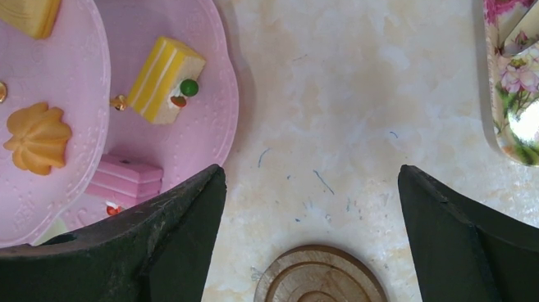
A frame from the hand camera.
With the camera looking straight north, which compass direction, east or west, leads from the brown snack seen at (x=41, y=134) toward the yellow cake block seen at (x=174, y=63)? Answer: east
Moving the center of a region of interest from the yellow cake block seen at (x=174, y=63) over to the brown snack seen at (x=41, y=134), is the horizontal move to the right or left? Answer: left
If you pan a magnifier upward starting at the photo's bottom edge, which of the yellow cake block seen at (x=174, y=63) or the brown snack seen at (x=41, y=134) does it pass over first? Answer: the brown snack
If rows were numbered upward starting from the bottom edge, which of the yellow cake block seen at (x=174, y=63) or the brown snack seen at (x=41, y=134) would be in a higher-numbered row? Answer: the yellow cake block
